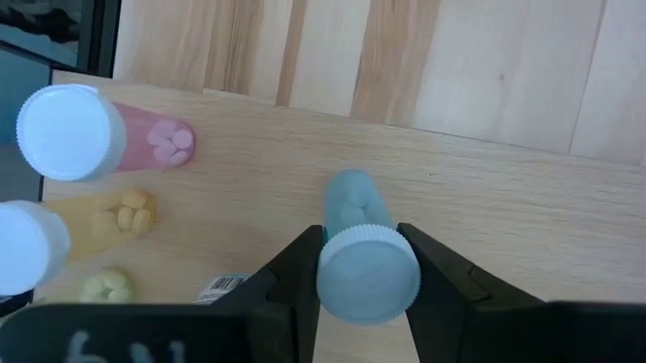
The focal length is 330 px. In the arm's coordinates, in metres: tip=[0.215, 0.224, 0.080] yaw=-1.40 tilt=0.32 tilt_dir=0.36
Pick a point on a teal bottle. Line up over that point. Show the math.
Teal bottle: pixel (362, 253)
Going straight down, the gripper lands at: (359, 240)
Error right in the picture ~ 0.000 m
Error up in the picture ~ 0.002 m
Picture right, in the arm's axes = (cos(yaw), sin(yaw)) = (cos(-1.40), sin(-1.40)) = (0.170, -0.985)
Picture up, in the arm's axes = (-sin(yaw), cos(yaw)) = (0.985, 0.170)
Move = error right * picture right + error up * picture up = 0.000 * (0.170, -0.985) + 0.002 * (0.985, 0.170) = (0.002, 0.000) m
Target = tip + move = (0.215, 0.224) + (0.002, 0.000) = (0.217, 0.224) m
Length of the move = sqrt(0.002**2 + 0.000**2) = 0.002 m
Lined up before the move (within 0.02 m)? 0.002 < 0.02, so yes
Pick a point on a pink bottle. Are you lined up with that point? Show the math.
Pink bottle: pixel (96, 136)
Going straight down, the gripper lands at: (359, 240)
Error right in the picture ~ -0.072 m
Error up in the picture ~ 0.032 m
Picture right, in the arm's axes = (cos(yaw), sin(yaw)) = (cos(-1.40), sin(-1.40)) = (0.170, -0.985)
Picture up, in the arm's axes = (-sin(yaw), cos(yaw)) = (0.985, 0.170)
Move = error right * picture right + error up * picture up = -0.072 * (0.170, -0.985) + 0.032 * (0.985, 0.170) = (0.019, 0.076) m
Target = tip + move = (0.215, 0.224) + (0.019, 0.076) = (0.234, 0.300) m
Length of the move = sqrt(0.019**2 + 0.076**2) = 0.078 m
Lined up (within 0.02 m)? 0.078 >= 0.02, so no
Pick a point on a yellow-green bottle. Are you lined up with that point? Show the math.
Yellow-green bottle: pixel (106, 287)
Going straight down, the gripper lands at: (359, 240)
Error right in the picture ~ -0.112 m
Error up in the picture ~ -0.030 m
Picture right, in the arm's axes = (cos(yaw), sin(yaw)) = (cos(-1.40), sin(-1.40)) = (0.170, -0.985)
Picture up, in the arm's axes = (-sin(yaw), cos(yaw)) = (0.985, 0.170)
Move = error right * picture right + error up * picture up = -0.112 * (0.170, -0.985) + (-0.030) * (0.985, 0.170) = (-0.049, 0.105) m
Target = tip + move = (0.215, 0.224) + (-0.049, 0.105) = (0.166, 0.329) m
Length of the move = sqrt((-0.049)**2 + 0.105**2) = 0.116 m
Lined up (within 0.02 m)? 0.116 >= 0.02, so no
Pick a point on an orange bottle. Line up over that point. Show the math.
Orange bottle: pixel (61, 231)
Going straight down, the gripper lands at: (359, 240)
Error right in the picture ~ -0.087 m
Error up in the picture ~ 0.005 m
Picture right, in the arm's axes = (cos(yaw), sin(yaw)) = (cos(-1.40), sin(-1.40)) = (0.170, -0.985)
Picture up, in the arm's axes = (-sin(yaw), cos(yaw)) = (0.985, 0.170)
Move = error right * picture right + error up * picture up = -0.087 * (0.170, -0.985) + 0.005 * (0.985, 0.170) = (-0.010, 0.087) m
Target = tip + move = (0.215, 0.224) + (-0.010, 0.087) = (0.205, 0.311) m
Length of the move = sqrt((-0.010)**2 + 0.087**2) = 0.088 m
Lined up before the move (within 0.02 m)? 0.088 >= 0.02, so no
